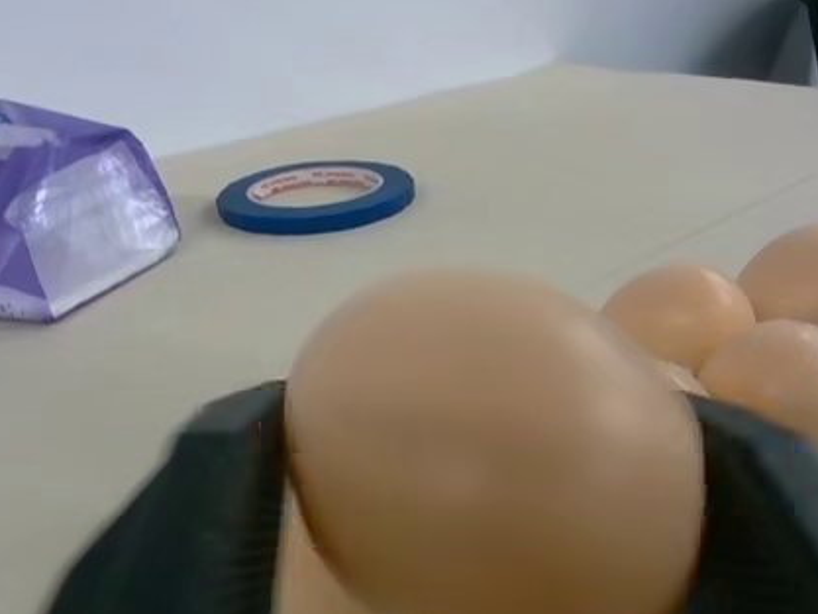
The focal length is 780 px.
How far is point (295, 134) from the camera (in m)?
0.631
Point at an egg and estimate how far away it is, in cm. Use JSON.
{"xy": [499, 481], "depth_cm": 7.5}
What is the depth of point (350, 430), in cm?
8.2
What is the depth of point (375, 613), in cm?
8.4
